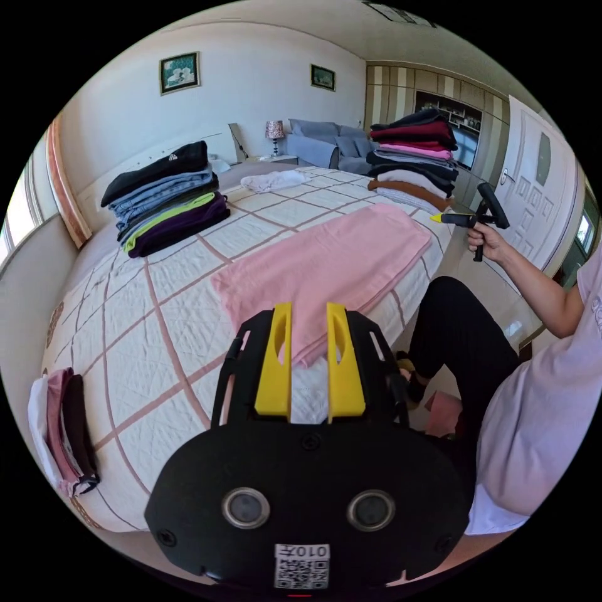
Question: distance camera point x=259, y=178
A) 193 cm
B) 48 cm
C) 121 cm
D) 76 cm
Answer: D

Question: How far are point x=259, y=178 and point x=326, y=282 from each other?
A) 371 cm
B) 82 cm
C) 174 cm
Answer: B

Question: what is distance of point x=431, y=282 to the camera
A) 42 cm
B) 27 cm
Answer: A

Question: how far between point x=228, y=377 and point x=236, y=304
A) 82 cm
B) 43 cm
C) 23 cm
D) 154 cm
Answer: C

Question: Work out whether point x=236, y=304 or point x=384, y=209 is the more distant one.
A) point x=384, y=209
B) point x=236, y=304
Answer: A

